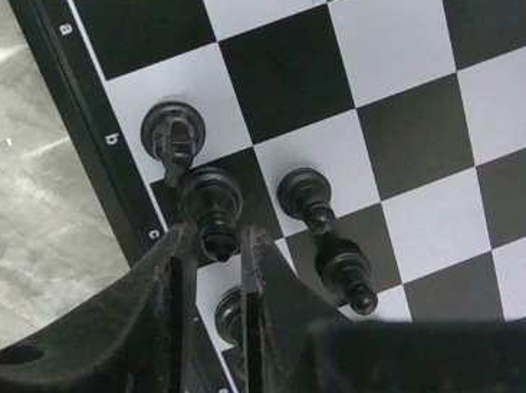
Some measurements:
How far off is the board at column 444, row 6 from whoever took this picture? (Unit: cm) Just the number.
17.5

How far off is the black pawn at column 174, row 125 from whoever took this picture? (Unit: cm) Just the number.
16.4

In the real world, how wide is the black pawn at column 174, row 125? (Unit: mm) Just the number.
17

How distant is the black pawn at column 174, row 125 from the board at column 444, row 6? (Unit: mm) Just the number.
83

